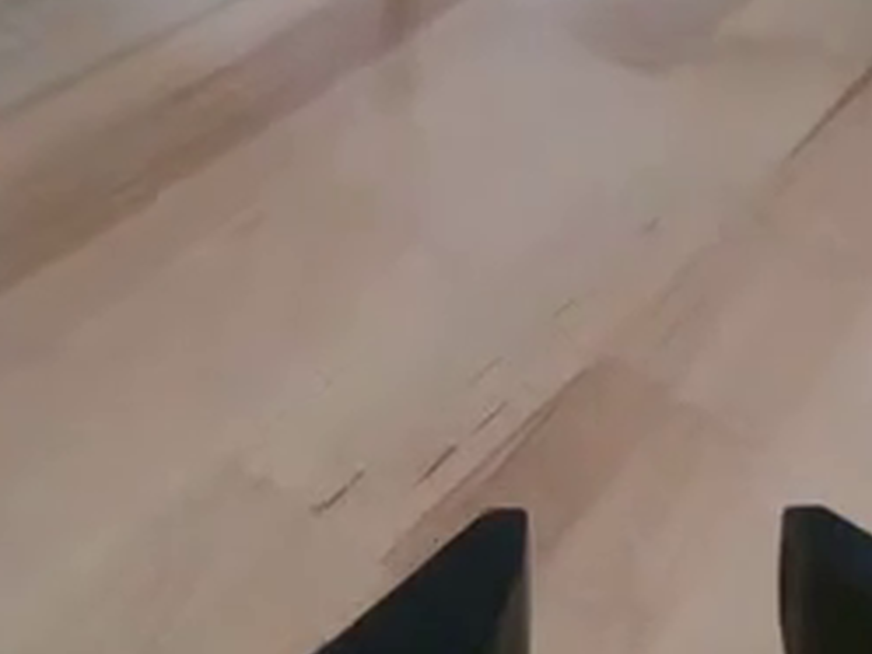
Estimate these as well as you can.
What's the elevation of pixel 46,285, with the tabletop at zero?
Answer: Around 0.0 cm.
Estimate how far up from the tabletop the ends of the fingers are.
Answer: Around 9.8 cm.
